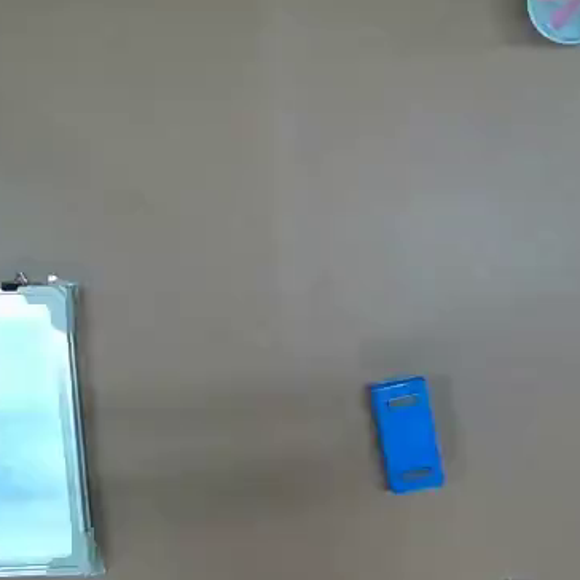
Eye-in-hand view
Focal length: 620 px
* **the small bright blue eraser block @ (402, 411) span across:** 5cm
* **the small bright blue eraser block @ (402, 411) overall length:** 11cm
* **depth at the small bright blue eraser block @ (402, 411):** 59cm
